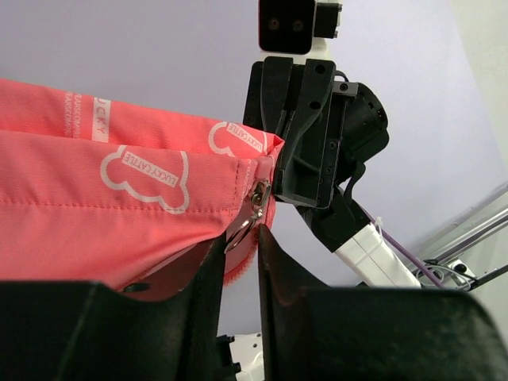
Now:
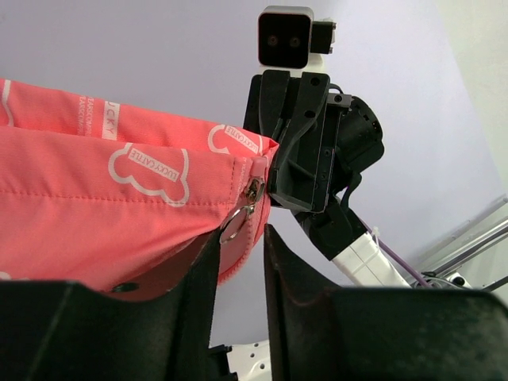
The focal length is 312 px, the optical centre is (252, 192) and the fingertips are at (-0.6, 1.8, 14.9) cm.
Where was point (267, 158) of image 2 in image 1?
[272, 158]
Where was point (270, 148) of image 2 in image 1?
[275, 145]
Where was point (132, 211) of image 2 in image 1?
[127, 219]
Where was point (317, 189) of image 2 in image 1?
[322, 184]
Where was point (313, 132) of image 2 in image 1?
[317, 124]
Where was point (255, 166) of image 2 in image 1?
[261, 167]
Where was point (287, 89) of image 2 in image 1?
[290, 77]
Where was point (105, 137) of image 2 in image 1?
[96, 138]
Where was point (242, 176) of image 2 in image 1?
[247, 179]
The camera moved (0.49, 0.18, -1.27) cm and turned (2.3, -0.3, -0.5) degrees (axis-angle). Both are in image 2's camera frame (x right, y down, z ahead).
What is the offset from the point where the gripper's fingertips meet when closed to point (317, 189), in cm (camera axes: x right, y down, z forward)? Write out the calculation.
In image 1: (322, 184)
Lens distortion: small
Without the rotation = (322, 184) rotated by (-2.3, 0.3, 0.5) degrees = (324, 197)
Parallax in y = 197 - 189 = 8 px, too small to triangulate
Depth by eye ≈ 23.5 cm
Right of the camera = (x - centre x) · depth / focal length = (317 - 252) · 23.5 / 312 = 4.9 cm
Down from the camera = (y - centre y) · depth / focal length = (189 - 192) · 23.5 / 312 = -0.2 cm
From the fingertips = (right, down, depth) - fingertips = (4.9, -0.2, 23.5) - (-0.6, 1.8, 14.9) = (5.5, -2.0, 8.6) cm
Would the fingertips close on that exact spot? no
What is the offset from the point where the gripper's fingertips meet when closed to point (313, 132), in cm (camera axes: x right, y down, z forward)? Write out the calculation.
In image 1: (317, 124)
Lens distortion: small
Without the rotation = (317, 124) rotated by (-2.3, 0.3, 0.5) degrees = (319, 138)
Parallax in x = 319 - 313 = 6 px, too small to triangulate
Depth by eye ≈ 22.7 cm
Right of the camera = (x - centre x) · depth / focal length = (313 - 252) · 22.7 / 312 = 4.4 cm
Down from the camera = (y - centre y) · depth / focal length = (132 - 192) · 22.7 / 312 = -4.4 cm
From the fingertips = (right, down, depth) - fingertips = (4.4, -4.4, 22.7) - (-0.6, 1.8, 14.9) = (5.0, -6.2, 7.8) cm
Would the fingertips close on that exact spot? no
